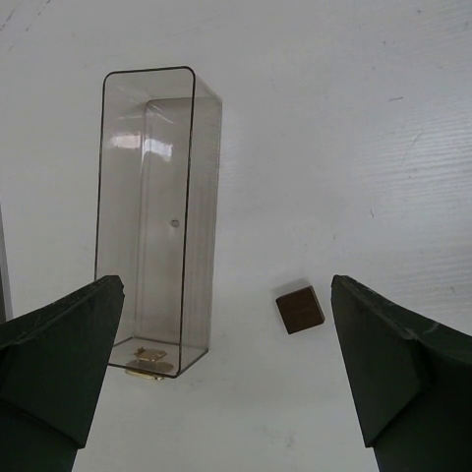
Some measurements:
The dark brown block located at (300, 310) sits 0.302 m from the camera.
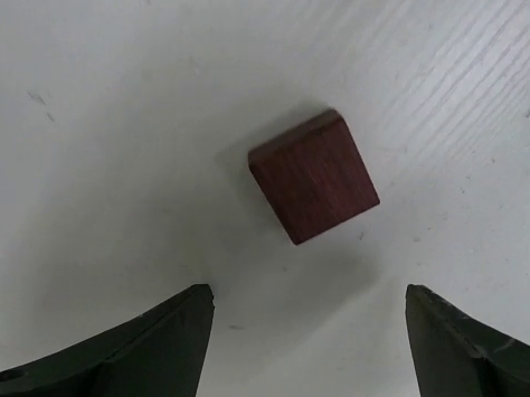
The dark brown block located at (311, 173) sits 0.127 m from the camera.
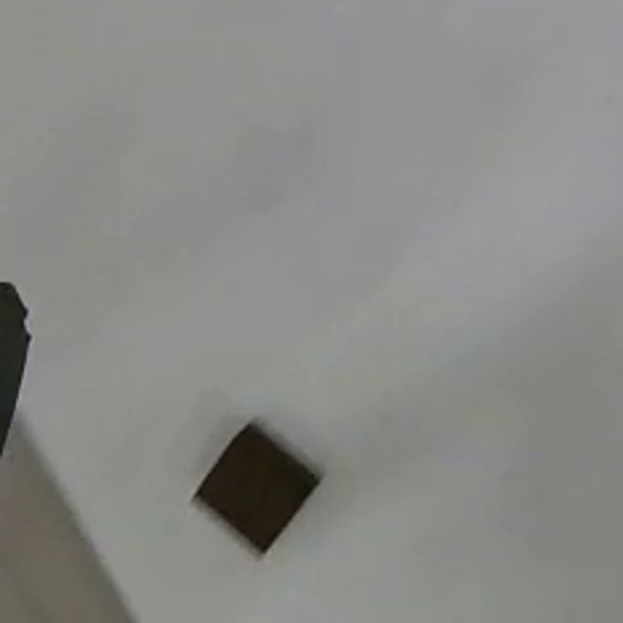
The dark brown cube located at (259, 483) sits 0.326 m from the camera.
